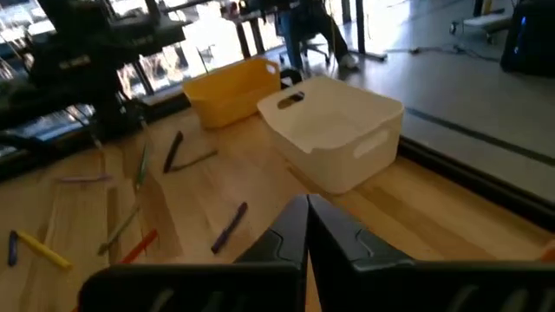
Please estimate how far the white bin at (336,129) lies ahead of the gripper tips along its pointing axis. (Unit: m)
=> 0.375
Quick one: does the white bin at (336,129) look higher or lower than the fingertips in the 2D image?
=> higher
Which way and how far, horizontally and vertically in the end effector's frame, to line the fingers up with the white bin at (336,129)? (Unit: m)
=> right 0.080; down 0.070
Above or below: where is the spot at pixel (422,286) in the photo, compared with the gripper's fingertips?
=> below
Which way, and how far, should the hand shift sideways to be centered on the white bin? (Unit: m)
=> right 0.080
